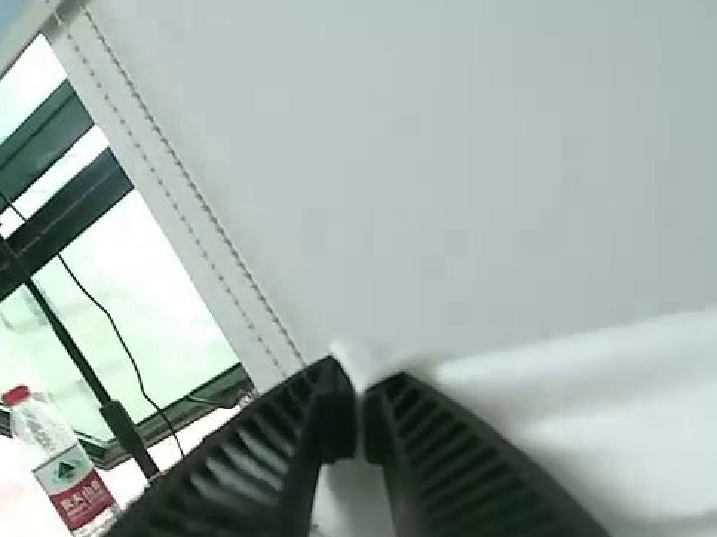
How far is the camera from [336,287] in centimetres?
51.0

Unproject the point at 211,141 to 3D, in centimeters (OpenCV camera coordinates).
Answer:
(-11.7, -10.1, 53.9)

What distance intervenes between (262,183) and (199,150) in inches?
2.54

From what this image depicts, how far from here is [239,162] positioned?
20.88 inches

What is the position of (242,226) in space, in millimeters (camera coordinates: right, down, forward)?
(-92, -34, 539)

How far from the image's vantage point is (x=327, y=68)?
47.9 centimetres

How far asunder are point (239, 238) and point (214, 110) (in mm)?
102

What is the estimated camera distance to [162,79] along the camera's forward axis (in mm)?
549

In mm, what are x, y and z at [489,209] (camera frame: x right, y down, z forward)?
(86, -39, 442)

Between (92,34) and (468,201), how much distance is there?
1.166 feet

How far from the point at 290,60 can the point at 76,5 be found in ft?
0.72

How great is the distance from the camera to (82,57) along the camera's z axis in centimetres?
58.1

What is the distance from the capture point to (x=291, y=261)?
0.52 meters

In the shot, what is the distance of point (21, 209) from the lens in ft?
3.57

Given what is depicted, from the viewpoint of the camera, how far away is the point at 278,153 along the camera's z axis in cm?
51.2

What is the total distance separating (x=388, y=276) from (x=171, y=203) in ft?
0.65

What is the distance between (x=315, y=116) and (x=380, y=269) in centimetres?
12.1

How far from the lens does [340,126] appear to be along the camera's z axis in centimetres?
48.3
